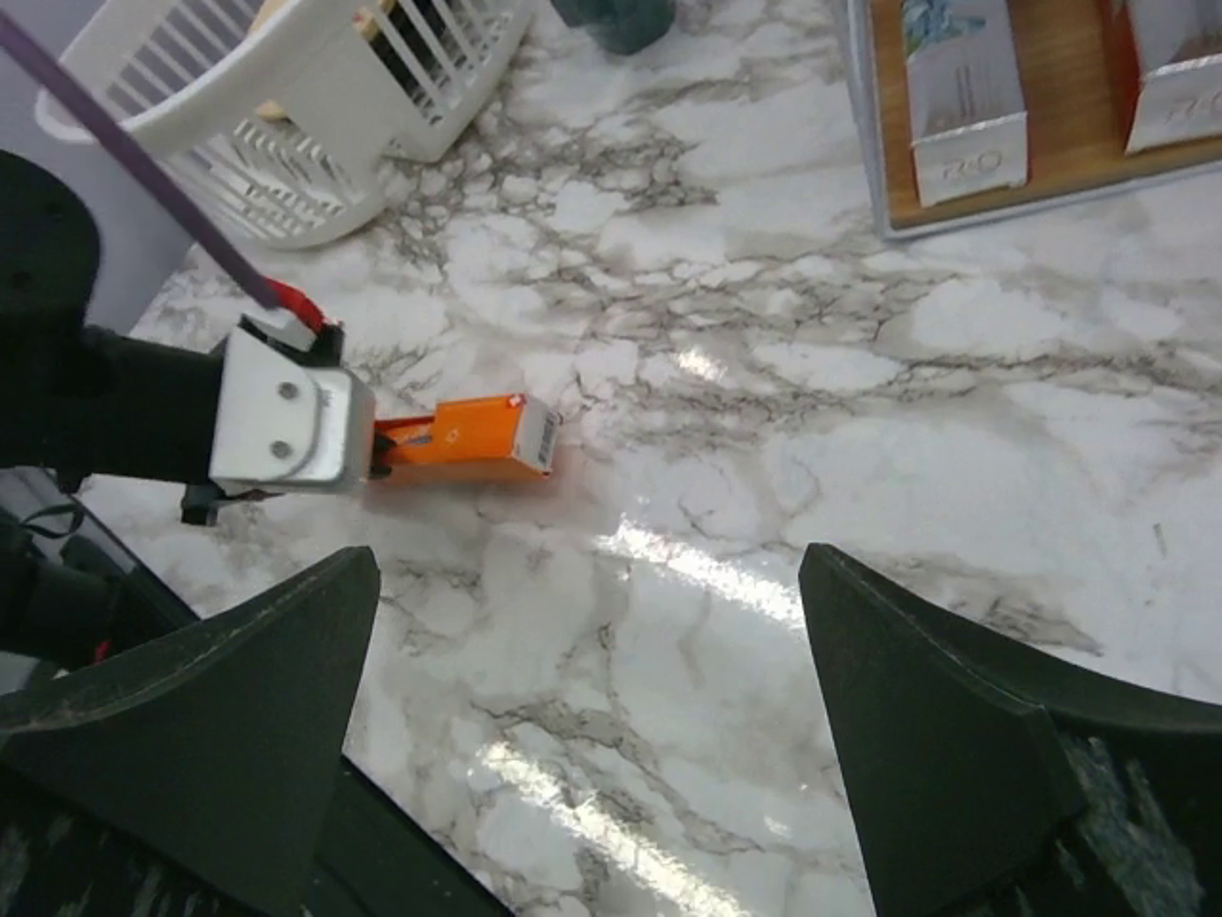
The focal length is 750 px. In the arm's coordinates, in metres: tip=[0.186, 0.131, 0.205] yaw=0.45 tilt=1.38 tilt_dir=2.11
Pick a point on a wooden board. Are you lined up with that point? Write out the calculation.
Wooden board: at (1058, 33)
Going straight down, the gripper lands at: (820, 712)
Error right in the picture: about 0.170 m
Error up in the picture: about 0.315 m
Picture right, in the arm's axes = (cos(yaw), sin(yaw)) = (cos(0.45), sin(0.45)) = (0.900, 0.435)
Picture up, in the arm's axes = (-sin(yaw), cos(yaw)) = (-0.435, 0.900)
Move = error right * picture right + error up * picture up = 0.170 * (0.900, 0.435) + 0.315 * (-0.435, 0.900) = (0.016, 0.357) m
Goal = tip + move = (0.186, 0.131) + (0.016, 0.357) = (0.202, 0.488) m
Distance to move = sqrt(0.016^2 + 0.357^2) = 0.357 m
Lined up (within 0.02 m)? 0.357 >= 0.02, so no
